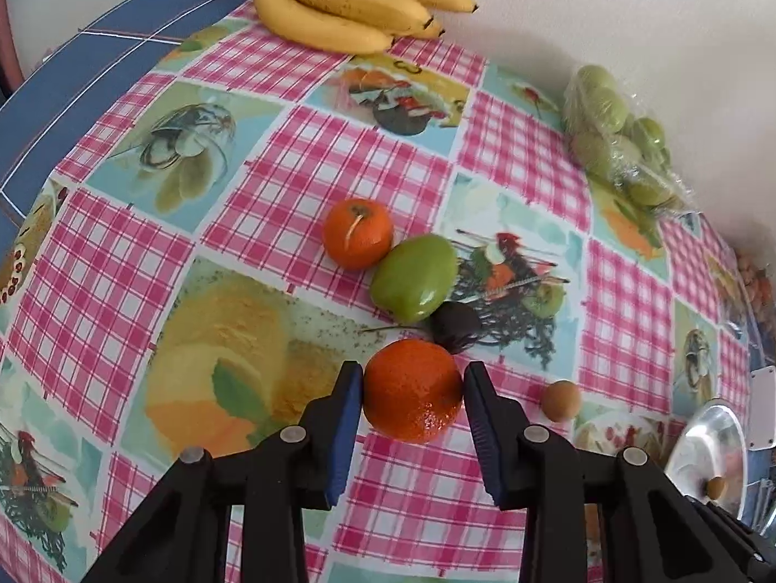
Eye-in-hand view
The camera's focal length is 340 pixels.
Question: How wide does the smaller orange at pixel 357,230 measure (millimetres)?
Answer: 35

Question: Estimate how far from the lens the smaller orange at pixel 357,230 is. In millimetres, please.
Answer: 160

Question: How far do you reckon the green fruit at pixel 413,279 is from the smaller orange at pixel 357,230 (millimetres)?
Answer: 36

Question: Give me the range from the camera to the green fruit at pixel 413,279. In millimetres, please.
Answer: 158

